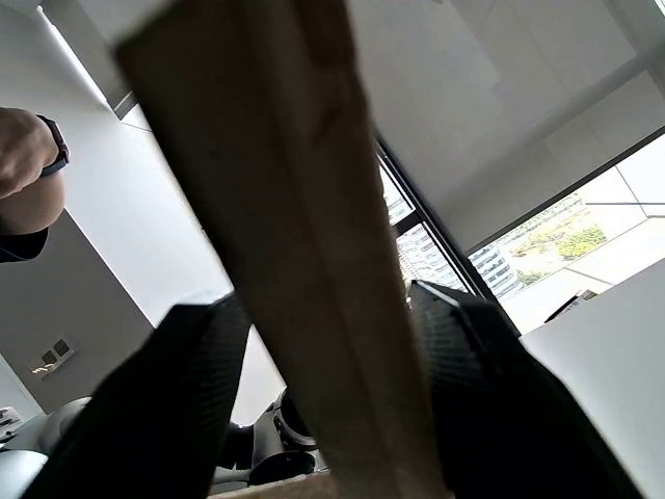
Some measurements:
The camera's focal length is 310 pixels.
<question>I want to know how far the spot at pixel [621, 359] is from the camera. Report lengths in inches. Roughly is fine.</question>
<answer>15 inches.</answer>
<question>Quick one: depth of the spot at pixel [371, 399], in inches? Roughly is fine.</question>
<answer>3 inches.</answer>
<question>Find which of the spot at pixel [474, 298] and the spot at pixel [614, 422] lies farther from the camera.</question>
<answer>The spot at pixel [614, 422].</answer>
